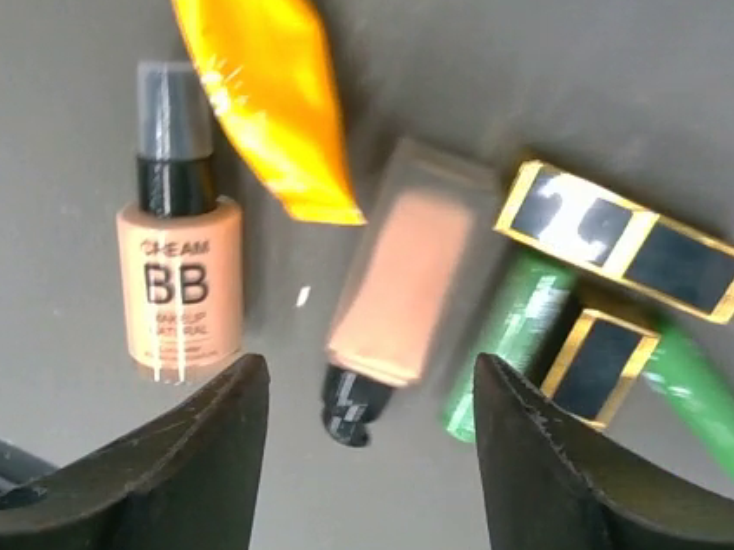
How far does the BB bottle seen at [179, 278] sit to either side of the jaws? In cm, please. Return JSON. Count right as positive.
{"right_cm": -5.7}

Looking down the gripper's axis, how far ahead of the tips is the orange-white tube? In cm, please. Return JSON.
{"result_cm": 7.9}

is the green sticks on the gripper's right side
Return JSON.
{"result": true}

Relative to where the hand is now, is the orange-white tube left or right? Return JSON.
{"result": "left"}

Find: distance between gripper tips and the tan bottle seen at [405, 271]. In cm, please. Return JSON.
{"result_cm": 5.4}

How far away along the pointing direction is the green sticks from the gripper fingertips? In cm, please. Return JSON.
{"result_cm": 2.8}

